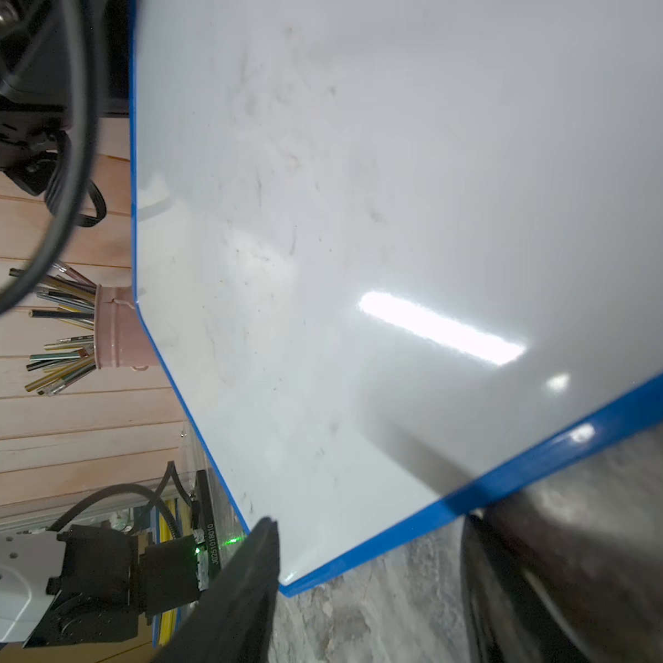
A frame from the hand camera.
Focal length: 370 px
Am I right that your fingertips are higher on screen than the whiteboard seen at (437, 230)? No
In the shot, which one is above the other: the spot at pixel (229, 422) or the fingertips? The spot at pixel (229, 422)
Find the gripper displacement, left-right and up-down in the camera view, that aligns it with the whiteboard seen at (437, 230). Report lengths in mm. Right 13mm, up 70mm
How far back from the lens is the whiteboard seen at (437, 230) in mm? 79mm
